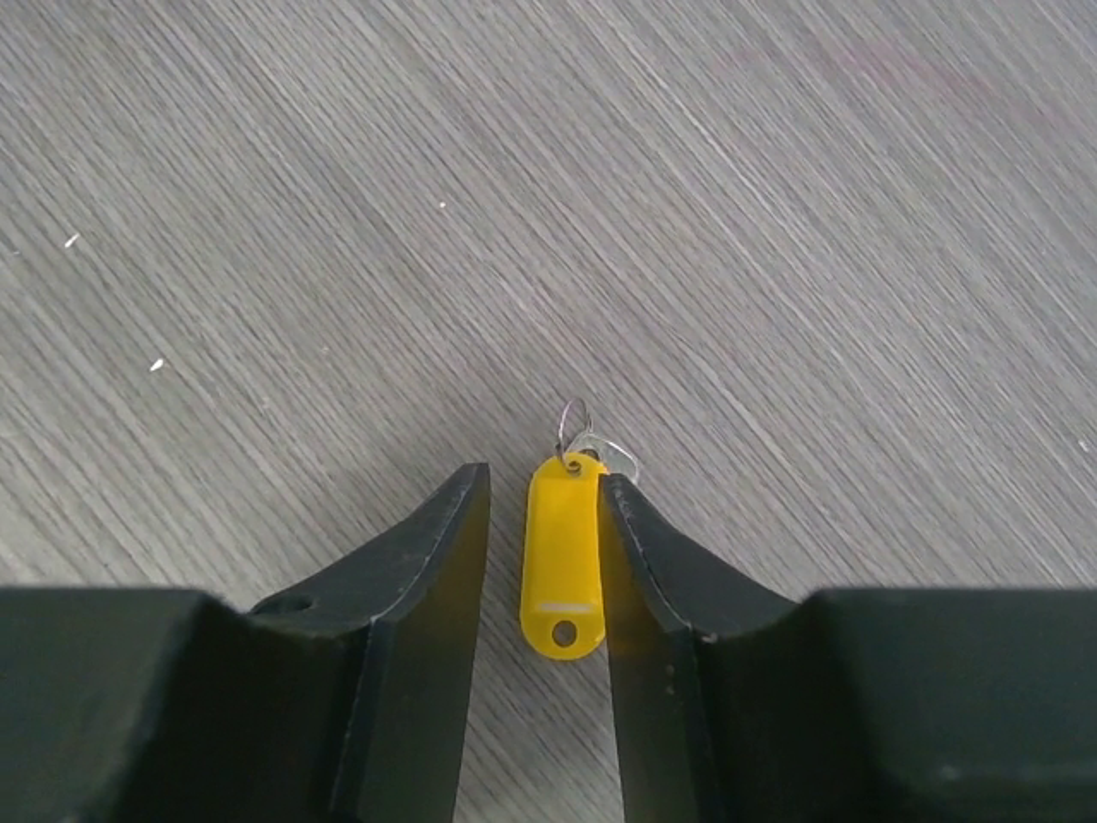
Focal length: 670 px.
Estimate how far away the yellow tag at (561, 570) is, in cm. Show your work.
Real span ≈ 4.5 cm
Edges: (561, 659), (563, 462)
Span in the image = √((563 − 561)² + (659 − 462)²) = 197 px
Distance from the camera = focal length × real span ÷ span in the image = 670 × 4.5 ÷ 197 = 15.3 cm
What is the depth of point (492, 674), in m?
0.152
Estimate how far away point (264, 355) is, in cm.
15.5
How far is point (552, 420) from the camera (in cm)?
16.9
